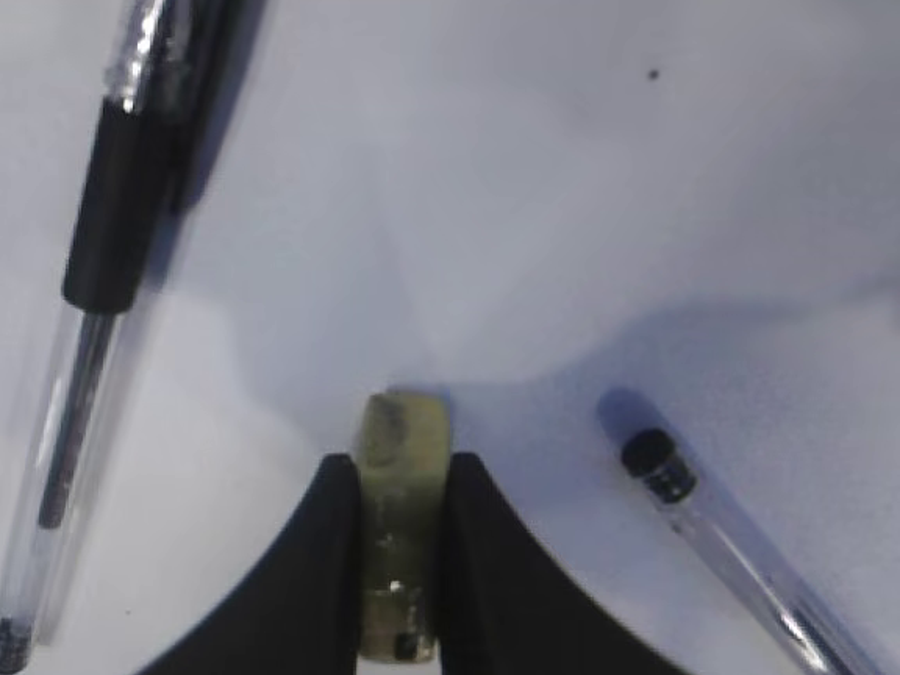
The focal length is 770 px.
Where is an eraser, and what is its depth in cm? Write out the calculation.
Location: (403, 502)
Edge pixels: (401, 388), (401, 663)
Size in pixels = 663 - 388 = 275 px
Actual size ≈ 3.9 cm
Distance = focal length * actual size / size in pixels = 770 * 3.9 / 275 = 10.9 cm
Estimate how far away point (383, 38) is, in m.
0.10
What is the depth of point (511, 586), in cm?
8.0
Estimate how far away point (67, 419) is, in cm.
12.7
